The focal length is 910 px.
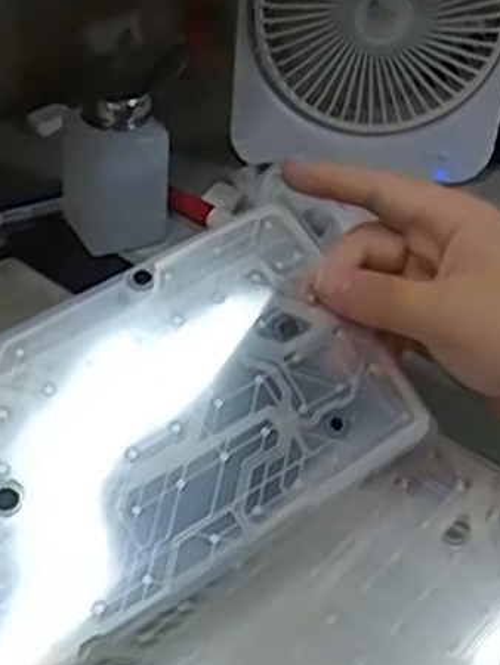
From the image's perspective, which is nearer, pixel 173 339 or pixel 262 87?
pixel 173 339

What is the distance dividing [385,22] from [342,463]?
0.355 metres

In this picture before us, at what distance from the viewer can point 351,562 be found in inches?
14.70

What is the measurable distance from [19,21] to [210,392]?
0.466 metres

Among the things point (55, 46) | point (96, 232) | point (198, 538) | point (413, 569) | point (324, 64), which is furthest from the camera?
point (55, 46)

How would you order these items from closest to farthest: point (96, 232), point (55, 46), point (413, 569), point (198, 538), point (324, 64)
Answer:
point (198, 538) → point (413, 569) → point (96, 232) → point (324, 64) → point (55, 46)

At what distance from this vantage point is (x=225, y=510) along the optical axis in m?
0.341

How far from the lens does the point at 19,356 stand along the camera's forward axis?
1.161 feet

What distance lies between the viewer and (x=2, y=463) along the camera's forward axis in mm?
335

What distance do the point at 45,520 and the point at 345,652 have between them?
12.2 cm

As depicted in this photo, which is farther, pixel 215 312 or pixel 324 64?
pixel 324 64

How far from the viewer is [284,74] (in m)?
0.646

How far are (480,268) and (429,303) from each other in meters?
0.024

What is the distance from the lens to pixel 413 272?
39.8 centimetres

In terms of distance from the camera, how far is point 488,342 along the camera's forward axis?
0.348 m

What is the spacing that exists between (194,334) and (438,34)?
345mm

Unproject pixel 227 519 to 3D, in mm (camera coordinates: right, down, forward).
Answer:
(-8, 69, 340)

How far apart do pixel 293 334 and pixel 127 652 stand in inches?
5.36

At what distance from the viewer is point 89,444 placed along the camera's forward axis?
1.130 ft

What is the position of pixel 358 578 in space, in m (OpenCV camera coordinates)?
(0.044, 0.099, 0.369)

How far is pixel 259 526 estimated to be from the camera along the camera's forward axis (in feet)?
1.120

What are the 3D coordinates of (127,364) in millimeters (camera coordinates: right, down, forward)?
(-48, 12, 359)

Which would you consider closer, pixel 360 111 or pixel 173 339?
pixel 173 339
